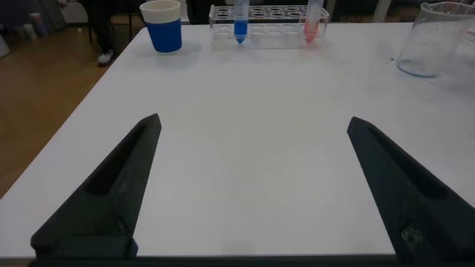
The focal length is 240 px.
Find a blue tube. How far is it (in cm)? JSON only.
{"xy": [240, 23], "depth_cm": 47.9}
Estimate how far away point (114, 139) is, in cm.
31.9
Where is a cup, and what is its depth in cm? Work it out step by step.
Pixel: (160, 11)
Edges: (147, 27), (180, 25)
Size in pixels = √((180 − 147)² + (27 − 25)²) = 33 px
Actual size ≈ 6.4 cm
Depth = focal length × actual size ÷ size in pixels = 240 × 6.4 ÷ 33 = 46.5 cm
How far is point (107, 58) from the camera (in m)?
2.006
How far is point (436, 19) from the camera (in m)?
0.366
